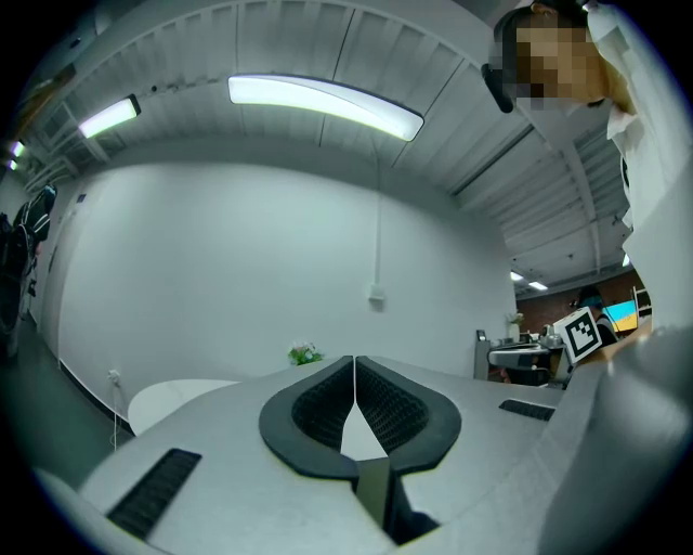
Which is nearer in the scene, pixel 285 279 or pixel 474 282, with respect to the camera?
pixel 285 279

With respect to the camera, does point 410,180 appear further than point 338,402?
Yes

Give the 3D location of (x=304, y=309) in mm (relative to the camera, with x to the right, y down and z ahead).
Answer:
(-252, 179, 896)

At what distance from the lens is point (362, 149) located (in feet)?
4.147

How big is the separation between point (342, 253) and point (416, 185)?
42.90 inches

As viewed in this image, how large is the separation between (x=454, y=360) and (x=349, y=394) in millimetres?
1396

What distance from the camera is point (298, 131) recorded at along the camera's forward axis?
1.122m

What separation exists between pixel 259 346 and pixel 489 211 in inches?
107.69

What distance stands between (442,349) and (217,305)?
4.966 ft

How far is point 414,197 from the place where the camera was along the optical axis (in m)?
1.359

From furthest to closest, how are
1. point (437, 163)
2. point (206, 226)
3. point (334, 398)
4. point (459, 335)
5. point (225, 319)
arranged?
point (437, 163), point (459, 335), point (206, 226), point (225, 319), point (334, 398)

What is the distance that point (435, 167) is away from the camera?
52.08 inches

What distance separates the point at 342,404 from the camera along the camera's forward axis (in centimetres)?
8.6

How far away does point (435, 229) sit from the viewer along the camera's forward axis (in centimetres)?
133.3

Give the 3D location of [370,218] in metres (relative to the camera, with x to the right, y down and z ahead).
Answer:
(0.158, -0.440, 1.163)

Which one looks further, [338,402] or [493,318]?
[493,318]

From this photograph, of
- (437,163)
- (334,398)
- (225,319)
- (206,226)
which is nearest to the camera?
(334,398)

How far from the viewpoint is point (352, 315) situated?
95.8 cm

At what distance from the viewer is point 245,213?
0.933m

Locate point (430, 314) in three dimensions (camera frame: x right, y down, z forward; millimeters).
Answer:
(588, 269, 1104)

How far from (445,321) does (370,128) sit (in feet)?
5.476

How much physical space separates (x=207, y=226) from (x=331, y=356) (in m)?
1.140

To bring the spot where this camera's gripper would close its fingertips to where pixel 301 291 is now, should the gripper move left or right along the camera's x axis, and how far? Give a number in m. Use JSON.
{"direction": "left", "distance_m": 0.283}

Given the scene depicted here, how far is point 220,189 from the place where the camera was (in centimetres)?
92.0

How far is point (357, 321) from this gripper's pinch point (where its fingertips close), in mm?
875

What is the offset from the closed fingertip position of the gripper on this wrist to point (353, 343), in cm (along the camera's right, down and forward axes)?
(1.6, 32.9, 80.9)

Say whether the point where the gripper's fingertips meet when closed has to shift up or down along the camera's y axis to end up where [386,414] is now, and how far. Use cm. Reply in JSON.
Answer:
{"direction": "down", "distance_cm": 2.0}
